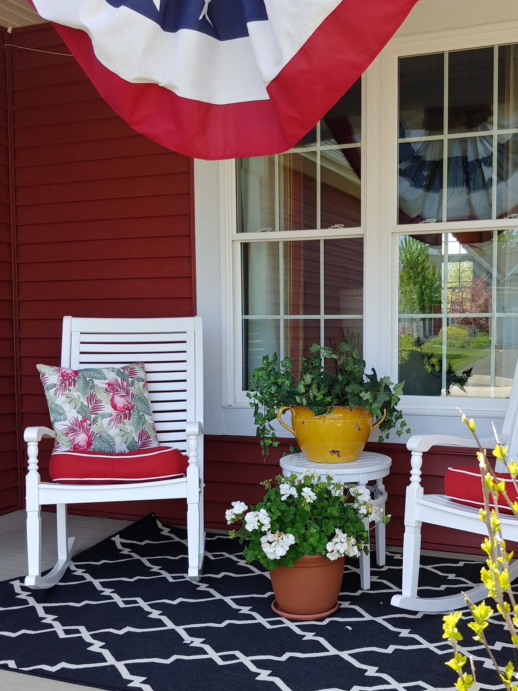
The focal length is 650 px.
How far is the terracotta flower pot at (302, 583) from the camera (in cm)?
238.7
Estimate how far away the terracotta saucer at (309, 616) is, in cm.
240.0
